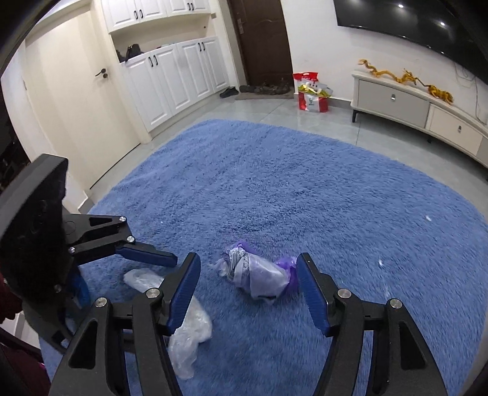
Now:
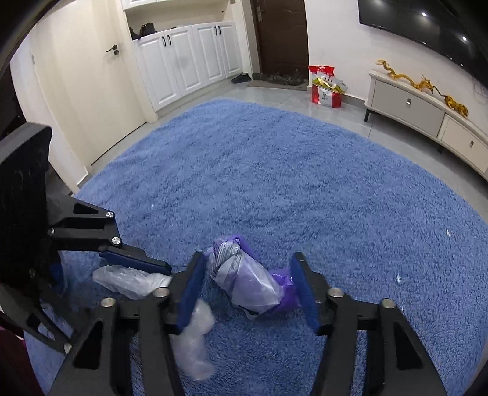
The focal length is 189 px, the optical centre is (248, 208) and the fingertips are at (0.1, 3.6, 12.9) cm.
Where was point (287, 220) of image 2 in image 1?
[278, 224]
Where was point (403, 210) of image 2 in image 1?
[381, 203]
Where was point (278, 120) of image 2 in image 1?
[265, 135]
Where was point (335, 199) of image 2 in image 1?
[317, 201]
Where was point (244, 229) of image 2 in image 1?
[243, 234]
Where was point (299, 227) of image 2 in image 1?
[288, 228]
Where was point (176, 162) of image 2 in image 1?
[178, 183]
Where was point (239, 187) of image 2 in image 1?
[235, 200]
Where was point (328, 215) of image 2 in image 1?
[312, 216]
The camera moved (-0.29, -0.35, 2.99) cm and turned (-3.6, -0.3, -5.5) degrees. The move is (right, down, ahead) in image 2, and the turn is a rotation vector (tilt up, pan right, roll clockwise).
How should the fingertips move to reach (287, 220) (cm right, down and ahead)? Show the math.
Match in image 1: (278, 224)
Lens distortion: small
Without the rotation = (278, 224) rotated by (3.6, 0.3, 5.5) degrees = (278, 215)
Parallax in x = 278 − 287 = -9 px, too small to triangulate
Estimated depth ≈ 14.5 cm
Right of the camera = (x − centre x) × depth ÷ focal length = (287 − 248) × 14.5 ÷ 189 = 3.0 cm
Down from the camera = (y − centre y) × depth ÷ focal length = (220 − 208) × 14.5 ÷ 189 = 0.9 cm
Offset = (right, down, depth) − fingertips = (3.0, 0.9, 14.5) − (0.1, 3.6, 12.9) = (2.9, -2.7, 1.6) cm
Between the fingers? no
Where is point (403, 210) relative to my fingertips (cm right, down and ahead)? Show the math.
Match in image 1: (381, 203)
Lens distortion: too large to triangulate
Estimated depth ≈ 13.1 cm
Right of the camera ≈ 14.4 cm
Down from the camera ≈ 0.2 cm
Offset = (right, down, depth) − fingertips = (14.4, 0.2, 13.1) − (0.1, 3.6, 12.9) = (14.3, -3.4, 0.2) cm
Between the fingers? no
